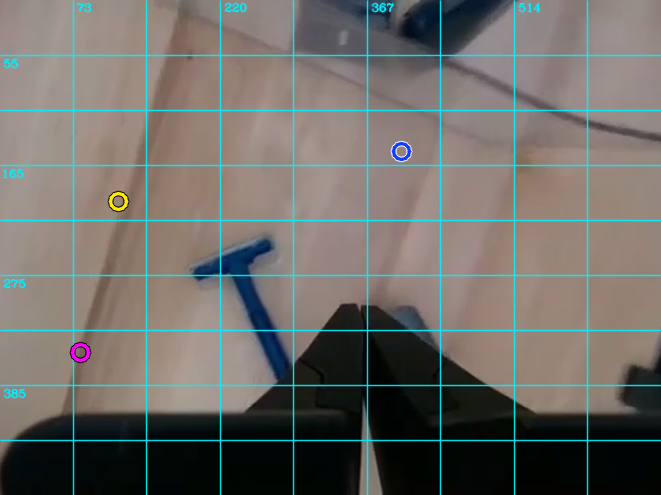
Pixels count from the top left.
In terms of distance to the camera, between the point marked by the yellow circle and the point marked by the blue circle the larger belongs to the point marked by the blue circle.
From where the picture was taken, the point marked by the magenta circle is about 21 centimeters away.
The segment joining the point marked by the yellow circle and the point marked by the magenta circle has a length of 7 centimeters.
